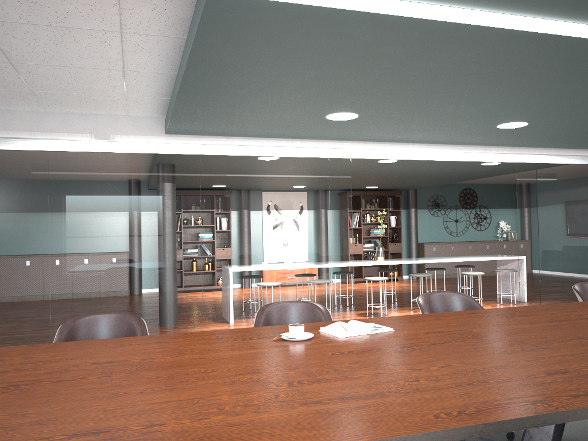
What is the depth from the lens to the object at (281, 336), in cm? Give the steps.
Edge pixels: (273, 338), (296, 337)
True size parallel to the image plane ~ 9.6 cm
Size in the image = sqrt((296 - 273)**2 + (338 - 337)**2) = 23 px
Focal length ~ 510 px
Depth = focal length * true size / size in the image = 510 * 9.6 / 23 = 212.9 cm
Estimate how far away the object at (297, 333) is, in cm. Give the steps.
Edge pixels: (280, 335), (313, 335)
True size parallel to the image plane ~ 14.0 cm
Size in the image = 313 - 280 = 33 px
Depth = focal length * true size / size in the image = 510 * 14.0 / 33 = 216.4 cm
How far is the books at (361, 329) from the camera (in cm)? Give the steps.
Edge pixels: (320, 331), (393, 329)
True size parallel to the image plane ~ 32.8 cm
Size in the image = sqrt((393 - 320)**2 + (331 - 329)**2) = 73 px
Depth = focal length * true size / size in the image = 510 * 32.8 / 73 = 229.2 cm
